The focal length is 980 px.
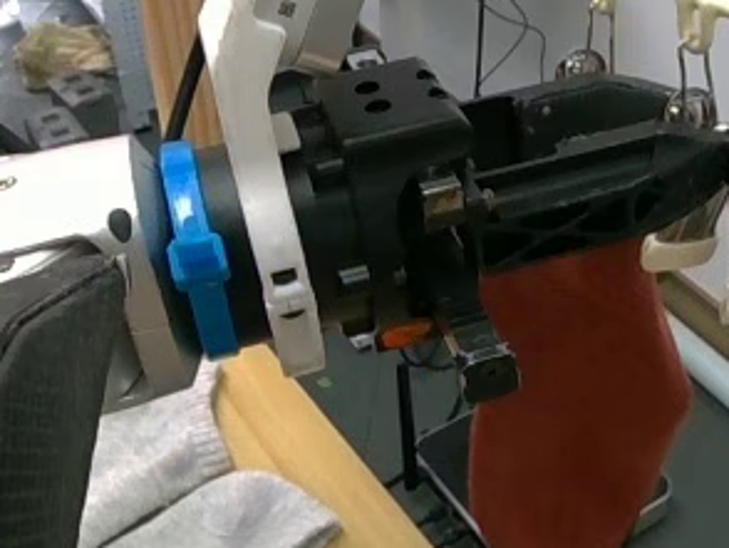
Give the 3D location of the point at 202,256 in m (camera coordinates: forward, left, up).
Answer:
(0.206, 0.034, 0.004)

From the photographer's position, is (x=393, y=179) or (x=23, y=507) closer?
(x=23, y=507)

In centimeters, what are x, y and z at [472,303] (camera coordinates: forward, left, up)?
(22.5, -2.5, -0.7)

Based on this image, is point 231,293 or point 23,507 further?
point 231,293

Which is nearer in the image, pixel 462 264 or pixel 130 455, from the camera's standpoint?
pixel 462 264

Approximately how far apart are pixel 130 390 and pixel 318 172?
0.215 feet

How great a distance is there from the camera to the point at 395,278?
0.225 meters

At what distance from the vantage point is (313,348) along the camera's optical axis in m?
0.222

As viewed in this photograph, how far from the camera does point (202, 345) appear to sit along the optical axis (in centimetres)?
22.8

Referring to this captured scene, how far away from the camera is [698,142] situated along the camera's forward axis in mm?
234

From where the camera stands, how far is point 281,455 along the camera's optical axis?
453 millimetres

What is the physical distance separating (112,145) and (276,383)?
278 millimetres

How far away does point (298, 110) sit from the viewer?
228 millimetres

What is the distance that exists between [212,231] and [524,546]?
8.70 inches

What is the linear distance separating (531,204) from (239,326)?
0.240 ft

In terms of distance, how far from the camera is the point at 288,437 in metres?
0.462

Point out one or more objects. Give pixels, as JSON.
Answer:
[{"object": "rust-red sock", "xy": [581, 405]}]

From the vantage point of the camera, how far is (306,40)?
204 millimetres
